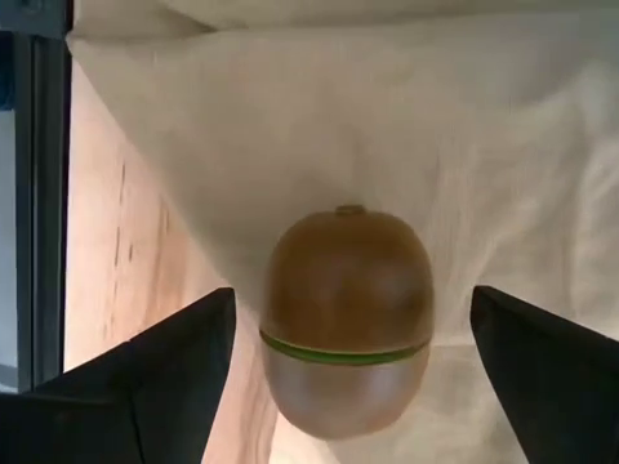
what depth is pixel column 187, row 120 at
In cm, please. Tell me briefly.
Approximately 13.9 cm.
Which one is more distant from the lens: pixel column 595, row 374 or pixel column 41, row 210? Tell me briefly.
pixel column 41, row 210
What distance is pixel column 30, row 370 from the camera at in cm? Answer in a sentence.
The depth is 18.1 cm.
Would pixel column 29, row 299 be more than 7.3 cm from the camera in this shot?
yes
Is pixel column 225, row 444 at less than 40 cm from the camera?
yes
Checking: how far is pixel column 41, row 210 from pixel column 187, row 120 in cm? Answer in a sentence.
The distance is about 7.4 cm.
